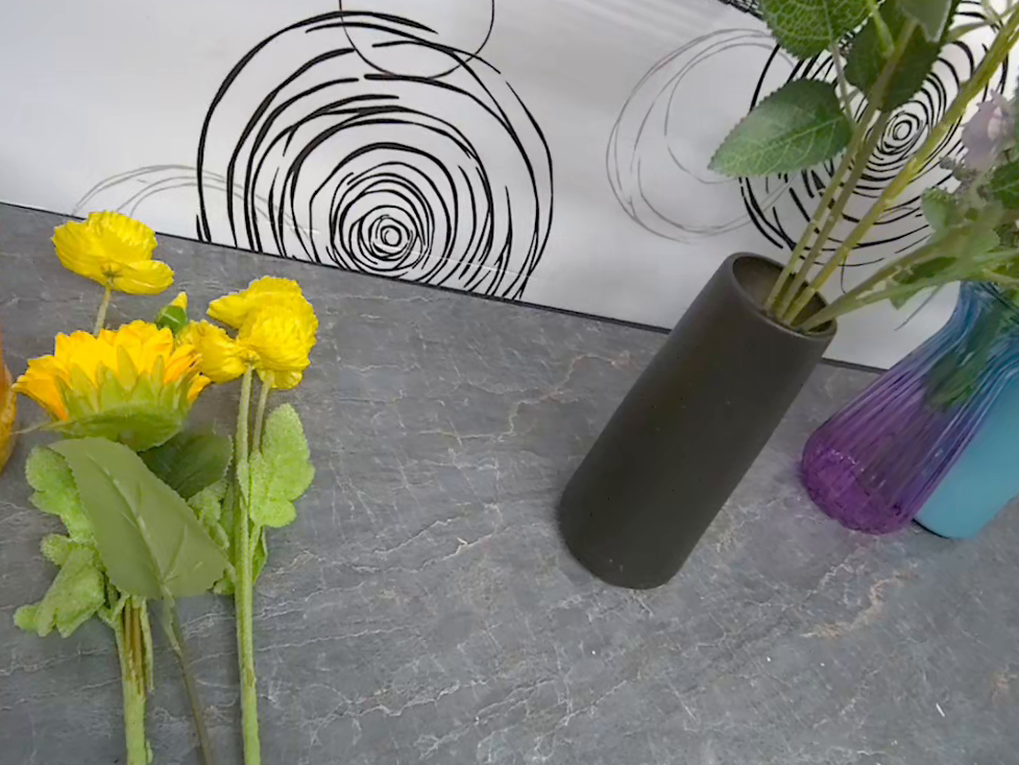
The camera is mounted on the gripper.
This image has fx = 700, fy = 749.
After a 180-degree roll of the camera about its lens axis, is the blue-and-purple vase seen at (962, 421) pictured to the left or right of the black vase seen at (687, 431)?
Left.

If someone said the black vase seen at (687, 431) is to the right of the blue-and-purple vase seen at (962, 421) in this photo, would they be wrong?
Yes.

